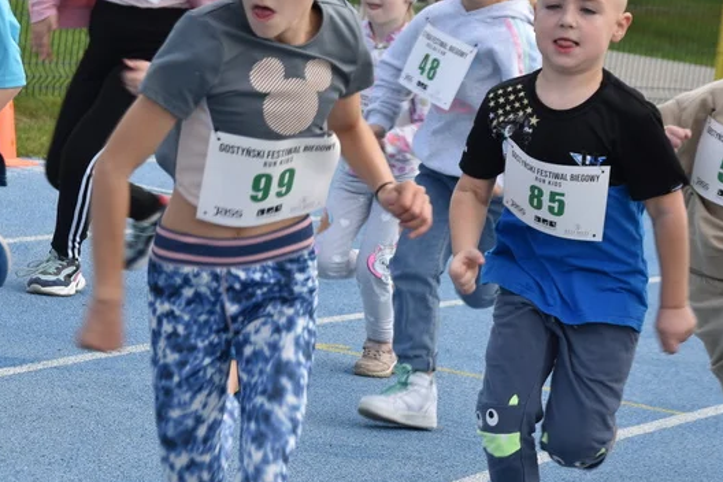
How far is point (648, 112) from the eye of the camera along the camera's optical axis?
4776mm

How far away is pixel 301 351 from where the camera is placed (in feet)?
13.3

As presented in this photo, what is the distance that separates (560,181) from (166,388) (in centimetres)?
130

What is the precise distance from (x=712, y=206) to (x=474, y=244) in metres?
1.07

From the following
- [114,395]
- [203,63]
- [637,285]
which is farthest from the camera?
[114,395]

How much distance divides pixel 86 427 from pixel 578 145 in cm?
211

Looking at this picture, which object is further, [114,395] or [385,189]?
[114,395]

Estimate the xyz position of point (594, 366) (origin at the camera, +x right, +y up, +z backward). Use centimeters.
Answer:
(63, -34, -488)

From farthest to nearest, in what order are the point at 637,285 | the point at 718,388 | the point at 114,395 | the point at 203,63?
1. the point at 718,388
2. the point at 114,395
3. the point at 637,285
4. the point at 203,63

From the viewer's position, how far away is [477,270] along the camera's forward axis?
4645 mm

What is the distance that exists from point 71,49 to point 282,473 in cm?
923

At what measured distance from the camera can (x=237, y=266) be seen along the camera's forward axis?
13.2 ft

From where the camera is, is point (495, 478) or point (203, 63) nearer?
point (203, 63)

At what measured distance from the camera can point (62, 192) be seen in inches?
301

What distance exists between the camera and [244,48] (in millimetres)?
3958

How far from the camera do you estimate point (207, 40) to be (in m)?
3.91

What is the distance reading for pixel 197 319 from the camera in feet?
13.2

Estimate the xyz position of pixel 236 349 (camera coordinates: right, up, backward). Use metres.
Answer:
(-0.29, -0.25, -4.07)

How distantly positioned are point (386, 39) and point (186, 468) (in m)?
3.64

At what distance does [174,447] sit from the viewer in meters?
4.08

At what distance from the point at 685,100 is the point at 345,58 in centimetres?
174

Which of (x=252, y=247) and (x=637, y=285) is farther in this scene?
(x=637, y=285)

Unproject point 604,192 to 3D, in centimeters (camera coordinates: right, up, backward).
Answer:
(64, 13, -475)
